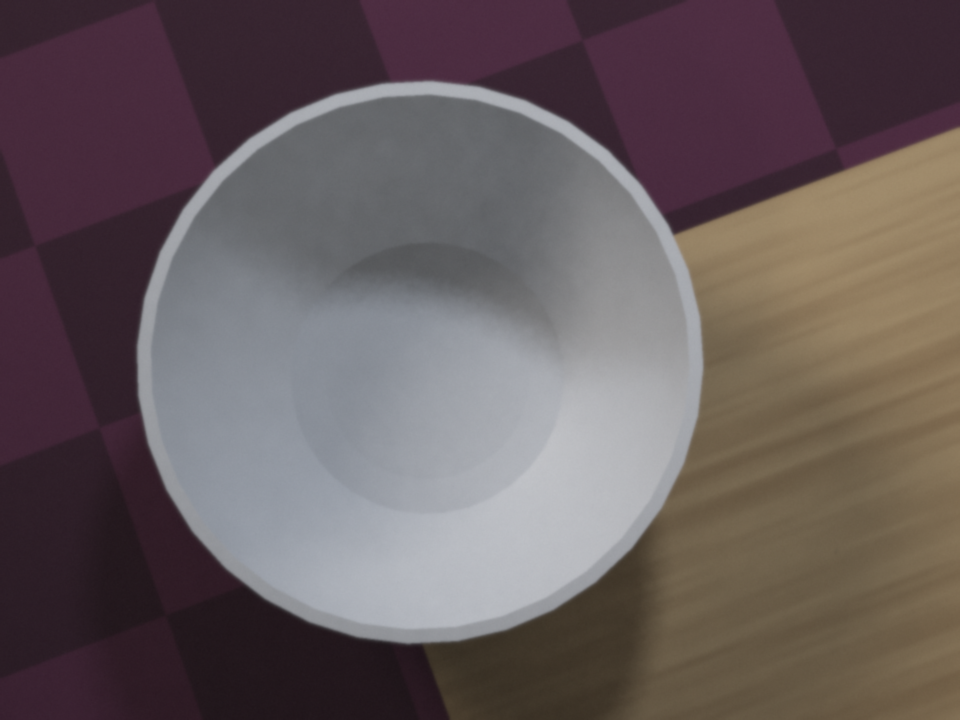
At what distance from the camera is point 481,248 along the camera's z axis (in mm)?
420

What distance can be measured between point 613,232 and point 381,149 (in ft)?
0.188

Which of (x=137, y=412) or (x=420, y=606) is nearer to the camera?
(x=420, y=606)

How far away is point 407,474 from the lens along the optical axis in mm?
415

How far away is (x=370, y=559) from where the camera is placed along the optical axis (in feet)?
1.314

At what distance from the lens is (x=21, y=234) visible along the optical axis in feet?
1.407

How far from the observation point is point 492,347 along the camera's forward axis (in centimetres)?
41.9

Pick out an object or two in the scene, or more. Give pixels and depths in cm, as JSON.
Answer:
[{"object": "bowl", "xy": [420, 362], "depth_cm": 41.9}]

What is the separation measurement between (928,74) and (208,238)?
18.2cm

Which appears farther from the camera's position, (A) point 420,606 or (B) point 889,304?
(B) point 889,304

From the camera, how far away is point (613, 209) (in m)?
0.393

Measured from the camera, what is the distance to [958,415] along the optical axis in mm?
419

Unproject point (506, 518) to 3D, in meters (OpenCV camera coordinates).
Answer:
(0.006, 0.037, 0.408)

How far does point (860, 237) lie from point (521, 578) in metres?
0.121

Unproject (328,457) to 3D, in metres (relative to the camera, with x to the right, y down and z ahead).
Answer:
(-0.036, 0.023, 0.415)

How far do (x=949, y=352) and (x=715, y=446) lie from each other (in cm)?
6.1

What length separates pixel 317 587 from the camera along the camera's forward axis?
0.385m
